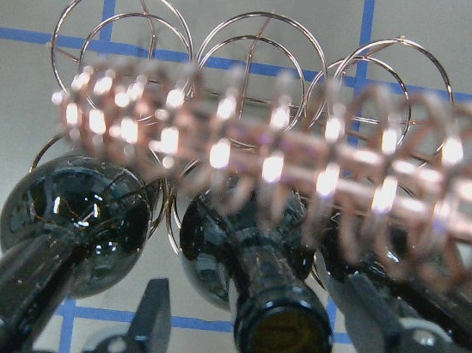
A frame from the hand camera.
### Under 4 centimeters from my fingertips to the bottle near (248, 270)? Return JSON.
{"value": true}

